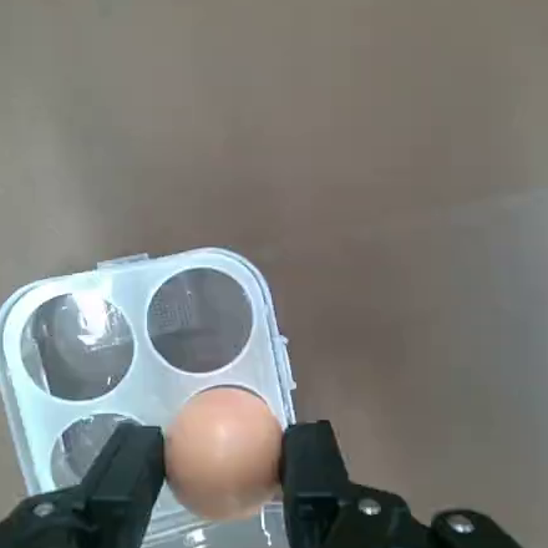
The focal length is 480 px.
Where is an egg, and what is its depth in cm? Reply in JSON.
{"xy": [223, 451], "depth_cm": 12.2}
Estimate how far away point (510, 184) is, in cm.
23.7
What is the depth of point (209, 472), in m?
0.121
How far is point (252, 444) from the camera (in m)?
0.124
